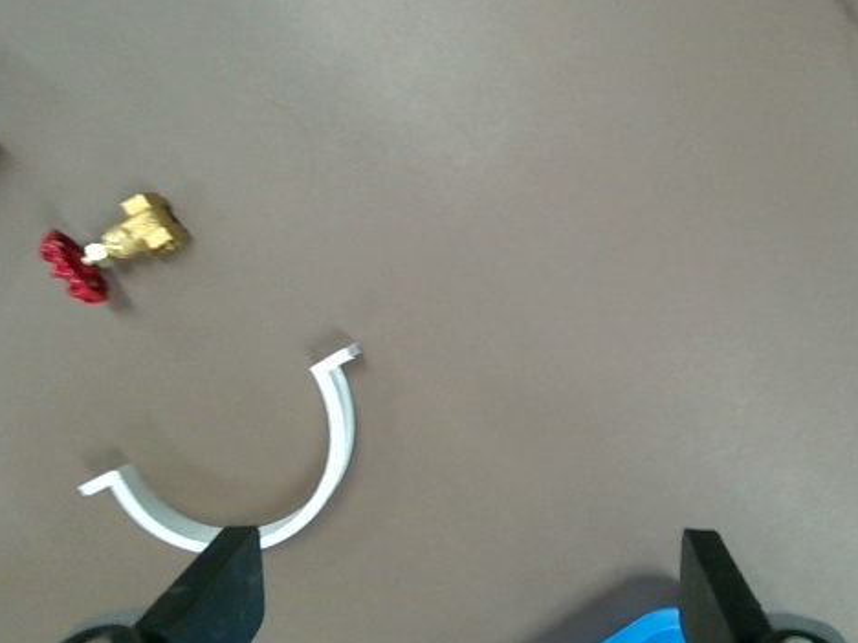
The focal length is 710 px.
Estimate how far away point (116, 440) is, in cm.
47.5
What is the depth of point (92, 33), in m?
0.45
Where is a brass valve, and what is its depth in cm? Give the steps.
Pixel: (149, 231)
Edge pixels: (128, 199), (137, 255)
Size in pixels = sqrt((137 - 128)^2 + (255 - 199)^2) = 57 px
Physical size: about 3.5 cm
Depth = focal length * physical size / size in pixels = 710 * 3.5 / 57 = 43.6 cm
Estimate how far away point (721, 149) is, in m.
0.45
